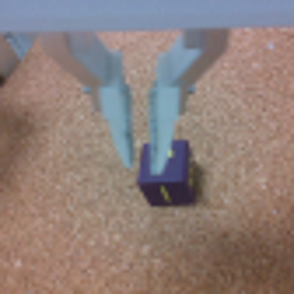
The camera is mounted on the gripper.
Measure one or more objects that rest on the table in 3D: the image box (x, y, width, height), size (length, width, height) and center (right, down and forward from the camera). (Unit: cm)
purple cube: [136, 140, 60, 66]; [4.2, 3.5, 3.8]; [1.7, 1.8, 26.8] cm

